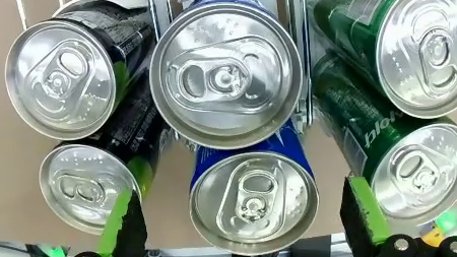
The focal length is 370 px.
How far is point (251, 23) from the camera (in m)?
0.12
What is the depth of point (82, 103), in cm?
14.6
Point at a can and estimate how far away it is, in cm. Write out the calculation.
Position in the image: (226, 66)
Edge pixels: (171, 126), (277, 20)
Size in pixels = sqrt((277 - 171)**2 + (126 - 20)**2) = 150 px
Physical size ~ 5.2 cm
Depth = focal length * physical size / size in pixels = 370 * 5.2 / 150 = 12.8 cm
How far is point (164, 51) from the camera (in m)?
0.12
